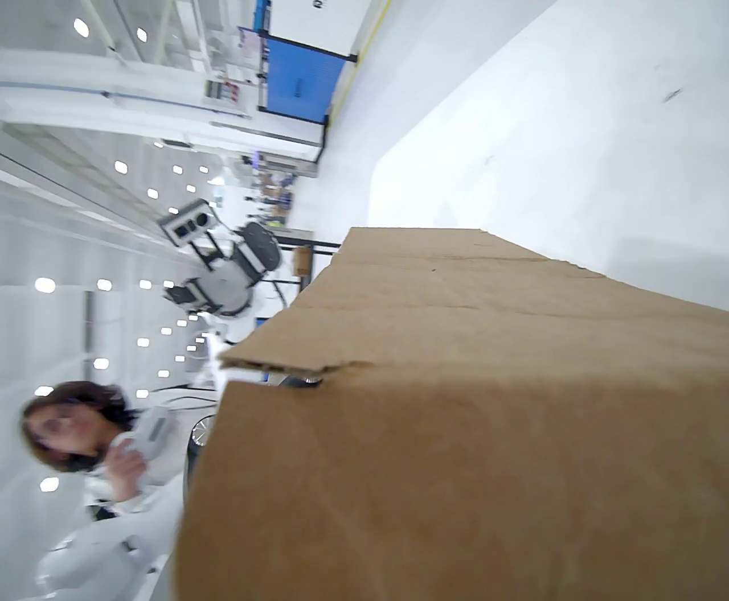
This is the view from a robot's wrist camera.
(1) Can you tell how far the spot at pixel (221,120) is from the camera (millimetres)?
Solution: approx. 3227 millimetres
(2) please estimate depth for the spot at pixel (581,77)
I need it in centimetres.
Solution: approx. 21.4 centimetres
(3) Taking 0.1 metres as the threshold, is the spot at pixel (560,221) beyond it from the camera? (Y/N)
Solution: Y
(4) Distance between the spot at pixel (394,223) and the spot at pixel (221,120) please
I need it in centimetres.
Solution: approx. 368.8 centimetres
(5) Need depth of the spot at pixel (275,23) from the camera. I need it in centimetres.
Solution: approx. 215.3 centimetres
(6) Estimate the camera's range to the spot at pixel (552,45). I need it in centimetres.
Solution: approx. 23.9 centimetres
